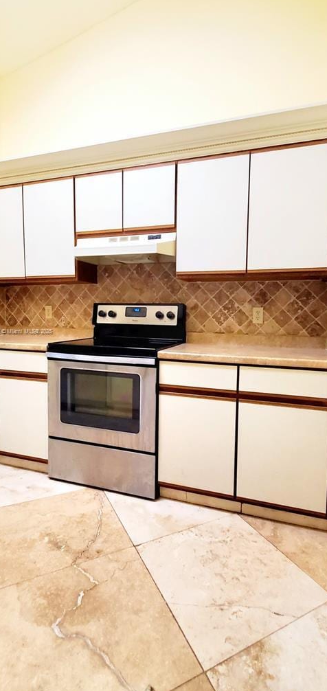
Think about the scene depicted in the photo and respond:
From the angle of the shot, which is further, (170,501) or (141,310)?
(141,310)

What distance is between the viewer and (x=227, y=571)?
4.92 feet

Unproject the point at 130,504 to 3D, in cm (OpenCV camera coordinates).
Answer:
(-19, 90, 202)

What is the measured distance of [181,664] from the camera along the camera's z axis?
111 cm

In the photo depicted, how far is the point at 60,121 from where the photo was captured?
9.12 feet

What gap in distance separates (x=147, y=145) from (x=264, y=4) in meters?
1.13

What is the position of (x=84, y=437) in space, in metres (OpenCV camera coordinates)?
(-0.49, 0.56, 2.20)

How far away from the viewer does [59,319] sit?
119 inches

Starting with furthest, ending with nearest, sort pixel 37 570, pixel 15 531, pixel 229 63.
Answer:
1. pixel 229 63
2. pixel 15 531
3. pixel 37 570

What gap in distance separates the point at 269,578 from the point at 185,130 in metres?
2.26

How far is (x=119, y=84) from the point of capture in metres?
2.53

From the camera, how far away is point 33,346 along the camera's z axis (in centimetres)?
230

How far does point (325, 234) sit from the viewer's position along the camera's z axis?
185 centimetres

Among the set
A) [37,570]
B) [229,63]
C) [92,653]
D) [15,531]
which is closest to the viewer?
[92,653]

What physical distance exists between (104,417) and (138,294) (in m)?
1.01

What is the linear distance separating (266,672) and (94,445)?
1.36 meters

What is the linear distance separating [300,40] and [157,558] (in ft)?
9.59

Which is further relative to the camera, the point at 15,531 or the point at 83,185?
the point at 83,185

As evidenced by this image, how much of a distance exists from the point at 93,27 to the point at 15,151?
1.13m

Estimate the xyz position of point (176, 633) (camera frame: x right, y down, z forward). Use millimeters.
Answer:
(46, 967, 1217)

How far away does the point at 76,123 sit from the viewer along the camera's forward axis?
2.72 m

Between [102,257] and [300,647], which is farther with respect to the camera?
[102,257]

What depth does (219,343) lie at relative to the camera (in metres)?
2.42
